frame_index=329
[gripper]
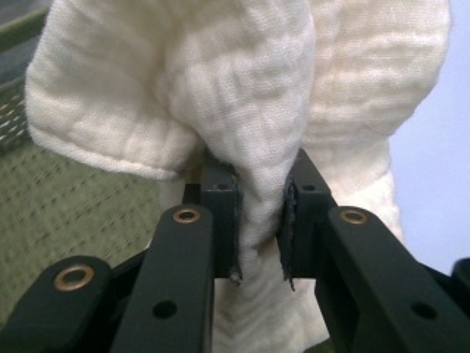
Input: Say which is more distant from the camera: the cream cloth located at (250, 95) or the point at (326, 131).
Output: The point at (326, 131).
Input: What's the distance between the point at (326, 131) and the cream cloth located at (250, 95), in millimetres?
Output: 39 mm.
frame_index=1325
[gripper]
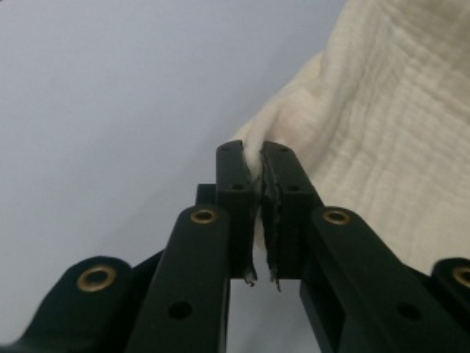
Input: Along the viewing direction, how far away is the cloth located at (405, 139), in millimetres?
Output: 168 mm.
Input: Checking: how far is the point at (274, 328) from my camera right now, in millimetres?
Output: 137 mm.
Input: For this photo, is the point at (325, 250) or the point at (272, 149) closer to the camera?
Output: The point at (325, 250).
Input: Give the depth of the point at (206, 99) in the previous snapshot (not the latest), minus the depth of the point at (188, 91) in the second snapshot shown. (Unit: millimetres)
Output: -127 mm.
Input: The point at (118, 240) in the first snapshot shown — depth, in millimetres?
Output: 287 mm.
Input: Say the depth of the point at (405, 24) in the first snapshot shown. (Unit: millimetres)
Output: 99 mm.
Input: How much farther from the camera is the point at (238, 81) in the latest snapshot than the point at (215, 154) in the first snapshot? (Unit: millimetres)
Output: 124 mm.
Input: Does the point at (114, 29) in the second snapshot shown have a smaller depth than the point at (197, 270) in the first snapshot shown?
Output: No.
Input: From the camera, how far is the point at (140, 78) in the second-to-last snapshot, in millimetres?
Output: 94 mm.
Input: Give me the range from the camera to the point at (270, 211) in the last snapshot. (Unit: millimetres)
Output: 91 mm.
